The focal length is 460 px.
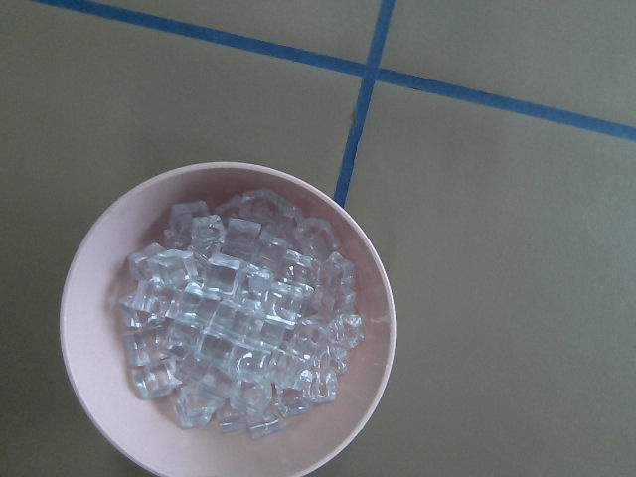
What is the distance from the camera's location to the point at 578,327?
0.37 m

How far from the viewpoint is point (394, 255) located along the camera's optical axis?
14.45 inches

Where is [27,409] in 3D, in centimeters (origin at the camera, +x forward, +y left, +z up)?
(38.0, 24.3, -14.4)

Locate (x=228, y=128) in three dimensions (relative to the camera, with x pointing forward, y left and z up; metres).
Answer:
(0.363, 0.072, 0.086)

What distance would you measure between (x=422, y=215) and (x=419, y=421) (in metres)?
0.17

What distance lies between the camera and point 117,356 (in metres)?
0.32

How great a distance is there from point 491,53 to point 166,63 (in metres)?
0.25

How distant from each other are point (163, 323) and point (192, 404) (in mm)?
62

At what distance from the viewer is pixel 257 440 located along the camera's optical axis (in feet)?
1.08

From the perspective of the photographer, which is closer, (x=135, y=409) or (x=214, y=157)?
(x=135, y=409)

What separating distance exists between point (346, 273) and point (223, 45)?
0.665ft

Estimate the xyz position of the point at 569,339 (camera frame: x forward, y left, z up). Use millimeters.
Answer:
(369, -202, -82)

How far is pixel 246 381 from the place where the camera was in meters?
0.32

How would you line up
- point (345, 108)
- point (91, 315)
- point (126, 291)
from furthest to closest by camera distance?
point (345, 108)
point (126, 291)
point (91, 315)

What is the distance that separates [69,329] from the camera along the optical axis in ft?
0.92

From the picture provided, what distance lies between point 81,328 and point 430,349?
256 millimetres

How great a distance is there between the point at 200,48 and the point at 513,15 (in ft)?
0.80

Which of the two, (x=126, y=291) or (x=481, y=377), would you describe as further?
(x=481, y=377)

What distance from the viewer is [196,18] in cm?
35.9

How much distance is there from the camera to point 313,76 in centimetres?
36.0

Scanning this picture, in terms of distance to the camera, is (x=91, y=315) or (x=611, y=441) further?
(x=611, y=441)

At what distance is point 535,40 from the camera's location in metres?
0.35

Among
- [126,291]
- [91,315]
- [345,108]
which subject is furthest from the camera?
[345,108]
